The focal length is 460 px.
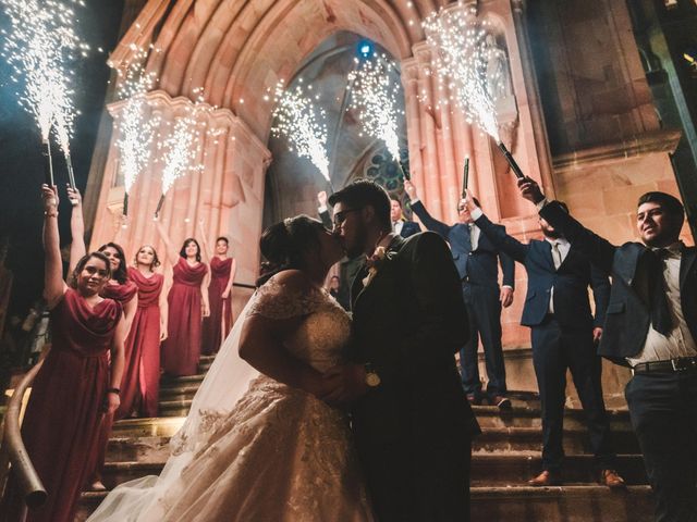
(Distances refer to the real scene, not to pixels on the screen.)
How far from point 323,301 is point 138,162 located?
765cm

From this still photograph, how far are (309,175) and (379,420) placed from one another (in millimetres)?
11848

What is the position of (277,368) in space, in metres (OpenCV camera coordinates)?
(-0.24, 0.35, 1.52)

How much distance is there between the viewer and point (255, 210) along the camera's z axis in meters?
8.99

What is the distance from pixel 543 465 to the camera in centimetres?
262

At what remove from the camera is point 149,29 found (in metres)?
8.80

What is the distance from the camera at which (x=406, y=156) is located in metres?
12.3

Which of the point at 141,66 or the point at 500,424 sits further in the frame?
the point at 141,66

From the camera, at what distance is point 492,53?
21.0ft

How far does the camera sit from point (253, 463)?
1431 mm

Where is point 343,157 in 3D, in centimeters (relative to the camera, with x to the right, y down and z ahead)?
(-14, -301, 1334)

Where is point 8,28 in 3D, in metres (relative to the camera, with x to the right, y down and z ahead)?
(-6.15, -4.20, 8.31)

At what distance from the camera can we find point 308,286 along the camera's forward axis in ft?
5.63

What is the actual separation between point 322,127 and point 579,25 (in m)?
7.69

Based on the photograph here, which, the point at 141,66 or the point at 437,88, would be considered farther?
the point at 141,66

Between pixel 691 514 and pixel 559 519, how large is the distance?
0.69 metres

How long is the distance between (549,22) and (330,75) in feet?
23.1

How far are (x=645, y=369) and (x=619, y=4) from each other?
23.4 feet

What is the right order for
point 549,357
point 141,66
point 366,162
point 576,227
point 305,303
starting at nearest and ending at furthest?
point 305,303 < point 576,227 < point 549,357 < point 141,66 < point 366,162

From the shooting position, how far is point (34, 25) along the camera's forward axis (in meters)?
8.67

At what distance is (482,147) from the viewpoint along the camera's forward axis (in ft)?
20.3

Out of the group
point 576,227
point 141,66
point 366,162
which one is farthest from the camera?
point 366,162

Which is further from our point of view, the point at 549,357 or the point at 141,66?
the point at 141,66
